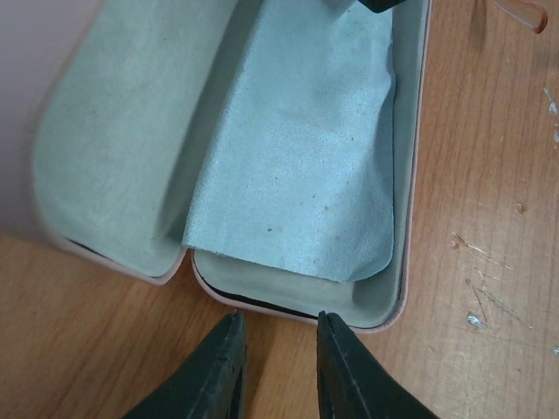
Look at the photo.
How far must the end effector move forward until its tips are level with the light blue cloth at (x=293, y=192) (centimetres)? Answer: 3.6 cm in the pointing direction.
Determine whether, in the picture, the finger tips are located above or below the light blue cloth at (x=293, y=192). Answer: The finger tips appear below the light blue cloth at (x=293, y=192) in the picture.
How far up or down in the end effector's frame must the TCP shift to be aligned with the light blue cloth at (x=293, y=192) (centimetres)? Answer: Move the gripper 2.9 cm up.
